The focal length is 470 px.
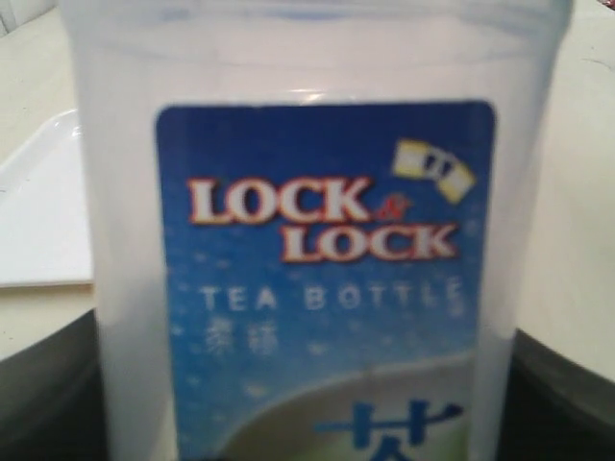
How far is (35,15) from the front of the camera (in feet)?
2.305

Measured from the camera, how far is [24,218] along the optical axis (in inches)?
10.58

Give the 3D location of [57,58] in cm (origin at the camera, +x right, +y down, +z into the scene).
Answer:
(-26.7, -16.3, 51.4)

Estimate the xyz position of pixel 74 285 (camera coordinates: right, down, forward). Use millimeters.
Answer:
(-108, 36, 222)

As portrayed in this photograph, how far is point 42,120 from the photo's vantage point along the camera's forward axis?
383mm

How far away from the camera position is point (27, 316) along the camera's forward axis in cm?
21.0

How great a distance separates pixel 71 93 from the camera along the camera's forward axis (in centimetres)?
42.4

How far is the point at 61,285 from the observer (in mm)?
223

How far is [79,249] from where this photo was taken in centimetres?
24.0

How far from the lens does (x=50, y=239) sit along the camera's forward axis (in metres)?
0.250

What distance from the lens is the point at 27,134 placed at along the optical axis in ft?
1.196

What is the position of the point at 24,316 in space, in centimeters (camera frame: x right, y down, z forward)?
(-12.4, 4.7, 21.1)
